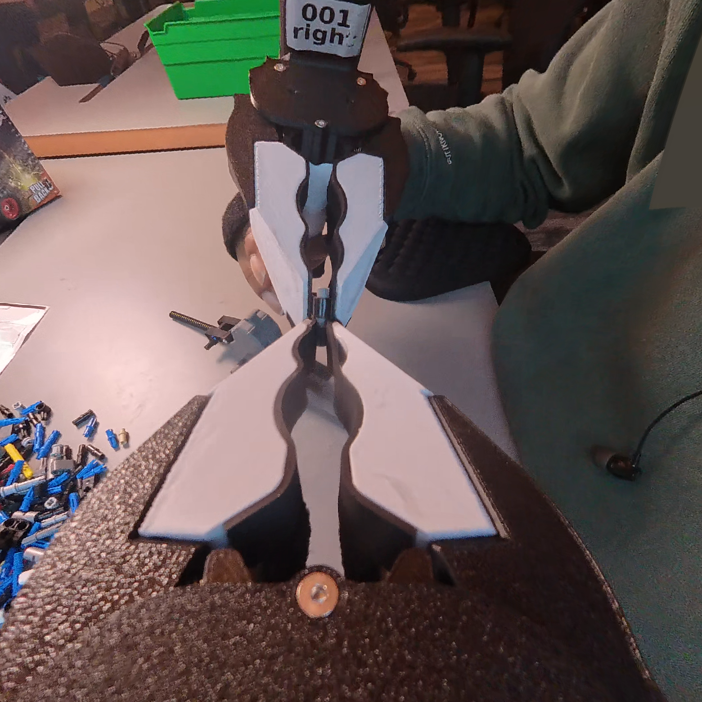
estimated depth of the surface at (x=267, y=505): 6.7 centimeters
far object the surface at (x=564, y=267) vs the surface at (x=111, y=88): the surface at (x=111, y=88)
range the surface at (x=177, y=532) to the surface at (x=549, y=299): 28.7 centimeters
the surface at (x=564, y=267) to the surface at (x=283, y=478) straight line: 27.2 centimeters
